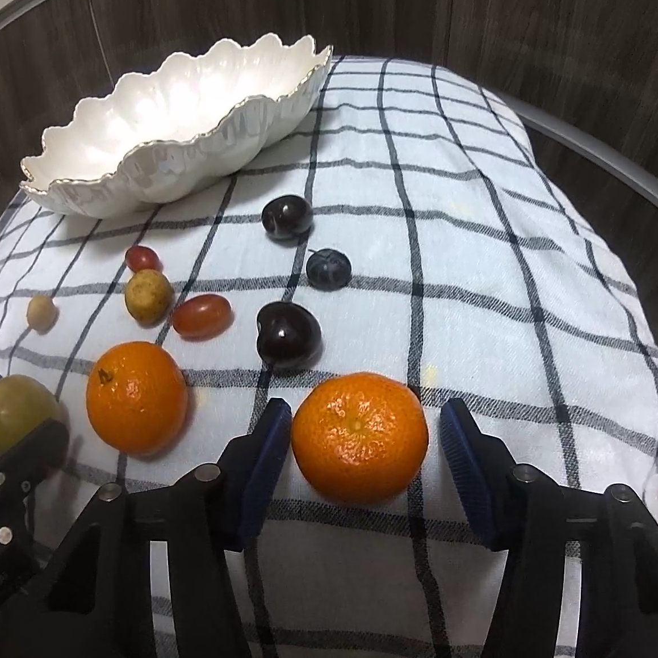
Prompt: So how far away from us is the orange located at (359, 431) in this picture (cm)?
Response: roughly 9.6 cm

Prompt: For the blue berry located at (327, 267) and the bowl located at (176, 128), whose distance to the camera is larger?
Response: the bowl

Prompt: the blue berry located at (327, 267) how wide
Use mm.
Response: roughly 21 mm

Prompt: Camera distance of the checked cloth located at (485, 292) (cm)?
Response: roughly 16.1 cm

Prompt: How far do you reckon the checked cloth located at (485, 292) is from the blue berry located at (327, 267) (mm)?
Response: roughly 76 mm

